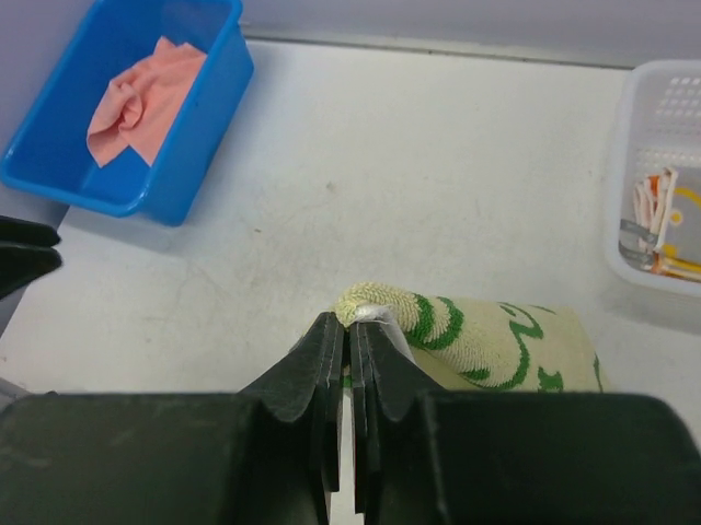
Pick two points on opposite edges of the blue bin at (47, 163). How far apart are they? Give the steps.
Actual span ≈ 30.4 cm
Opposite edges: (59, 63), (221, 138)
Apparent span = √((221 − 59)² + (138 − 63)²) = 179 px
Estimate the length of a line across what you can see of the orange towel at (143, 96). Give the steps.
Actual span ≈ 24.3 cm
Opposite edges: (113, 158), (171, 43)
Apparent span = √((171 − 113)² + (158 − 43)²) = 129 px
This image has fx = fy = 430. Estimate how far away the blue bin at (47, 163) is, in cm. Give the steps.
Depth = focal length × actual span ÷ apparent span = 430 × 30.4 ÷ 179 = 73.0 cm
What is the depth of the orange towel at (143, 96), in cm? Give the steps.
Depth = focal length × actual span ÷ apparent span = 430 × 24.3 ÷ 129 = 81.0 cm
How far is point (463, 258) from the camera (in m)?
0.562
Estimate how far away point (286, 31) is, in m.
0.786
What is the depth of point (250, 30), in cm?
81.0
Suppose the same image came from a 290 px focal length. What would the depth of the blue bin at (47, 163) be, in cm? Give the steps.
Depth = focal length × actual span ÷ apparent span = 290 × 30.4 ÷ 179 = 49.3 cm
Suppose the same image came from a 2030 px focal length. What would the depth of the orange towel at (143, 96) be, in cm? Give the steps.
Depth = focal length × actual span ÷ apparent span = 2030 × 24.3 ÷ 129 = 382.4 cm
